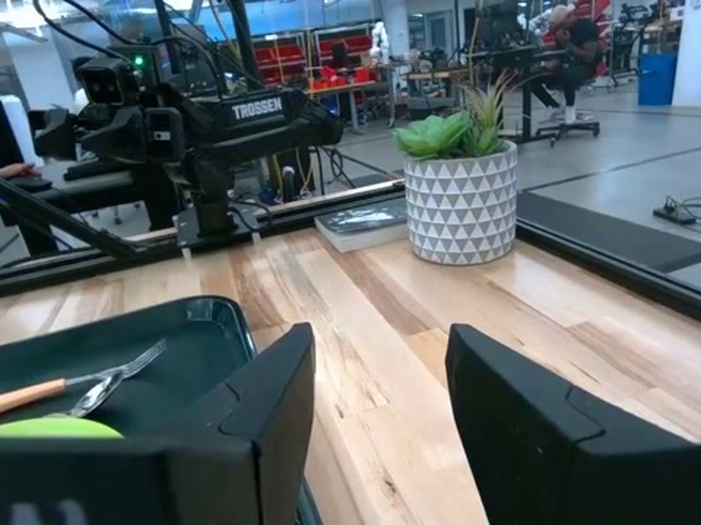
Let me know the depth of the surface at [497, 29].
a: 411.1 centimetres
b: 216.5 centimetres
a

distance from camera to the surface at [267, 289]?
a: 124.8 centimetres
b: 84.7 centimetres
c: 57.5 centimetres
c

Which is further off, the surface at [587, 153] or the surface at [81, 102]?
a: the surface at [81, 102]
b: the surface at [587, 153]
b

